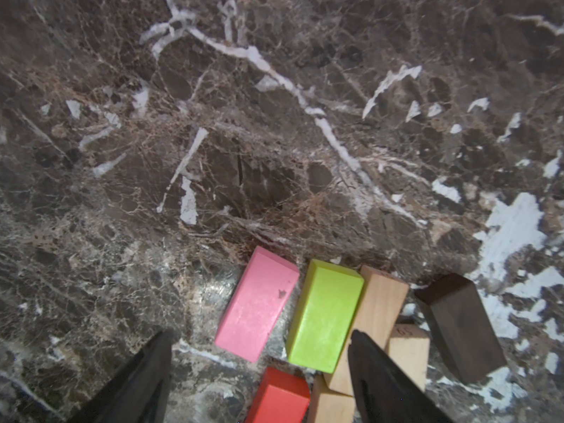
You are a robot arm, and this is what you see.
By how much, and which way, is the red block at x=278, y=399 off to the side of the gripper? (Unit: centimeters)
1.1 centimeters right.

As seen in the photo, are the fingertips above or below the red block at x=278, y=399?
Above.

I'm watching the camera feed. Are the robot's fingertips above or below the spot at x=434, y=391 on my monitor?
Above.

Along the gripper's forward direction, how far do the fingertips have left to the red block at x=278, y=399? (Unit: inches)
About 0.8 inches.

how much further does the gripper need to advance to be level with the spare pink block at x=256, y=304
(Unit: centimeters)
About 3.9 centimeters.

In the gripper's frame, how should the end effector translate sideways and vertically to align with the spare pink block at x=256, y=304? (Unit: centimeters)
0.3 centimeters left, then 2.1 centimeters down.

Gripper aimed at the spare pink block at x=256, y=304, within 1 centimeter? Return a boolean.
False

